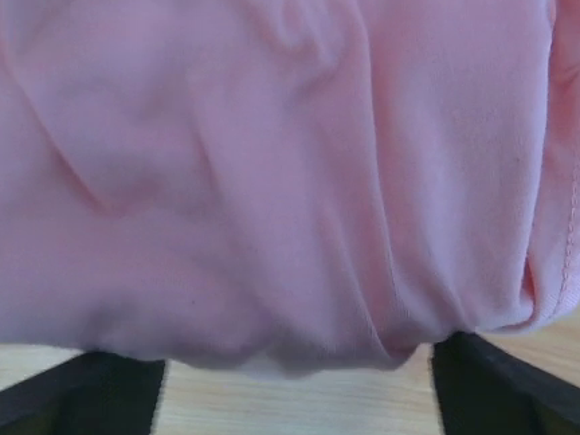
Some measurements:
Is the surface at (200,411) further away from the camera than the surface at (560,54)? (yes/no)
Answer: Yes.
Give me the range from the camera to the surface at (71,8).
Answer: ~9.8 cm.
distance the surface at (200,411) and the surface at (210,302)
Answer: ~11.5 cm.
